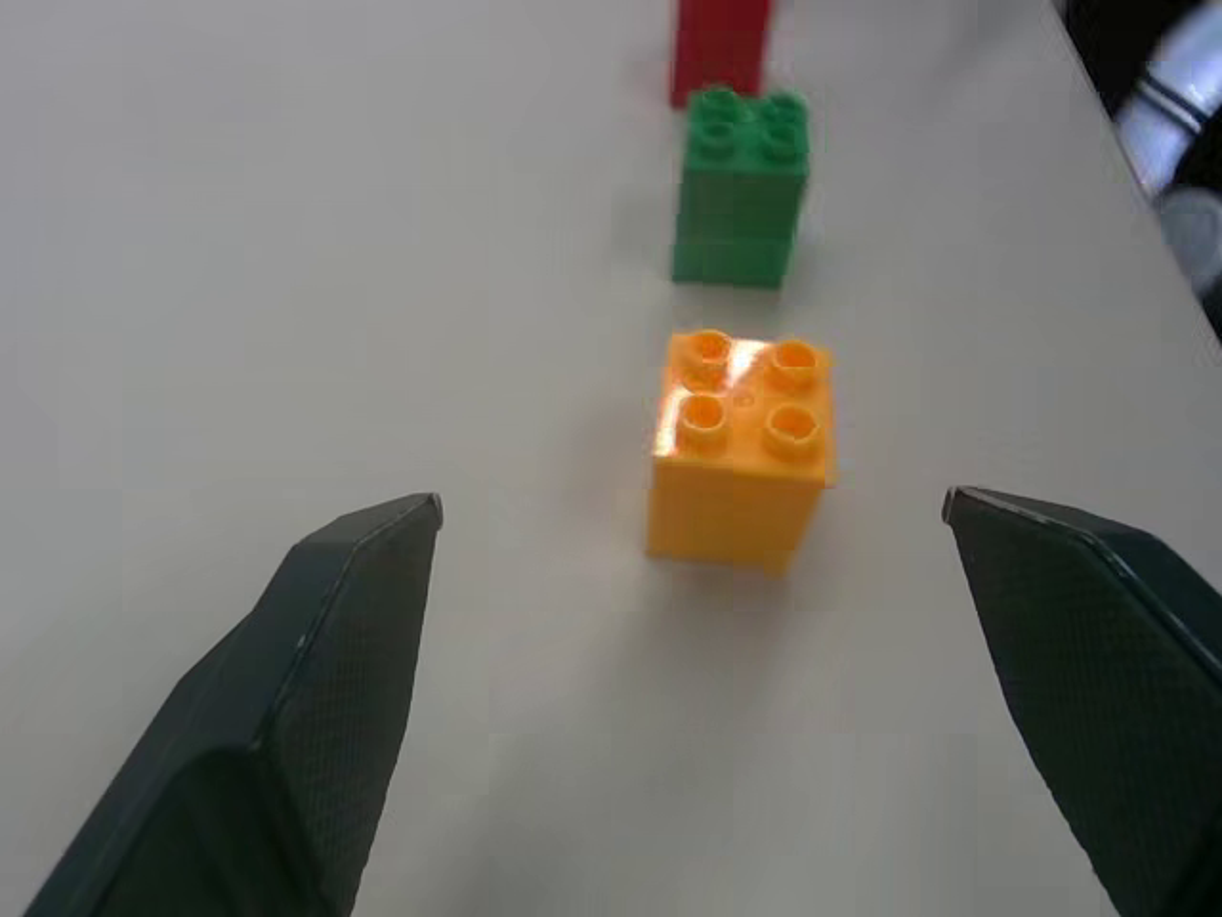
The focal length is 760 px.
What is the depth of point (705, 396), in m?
0.134
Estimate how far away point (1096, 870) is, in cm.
7.0
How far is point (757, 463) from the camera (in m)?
0.131
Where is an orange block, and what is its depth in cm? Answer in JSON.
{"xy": [745, 444], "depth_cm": 13.3}
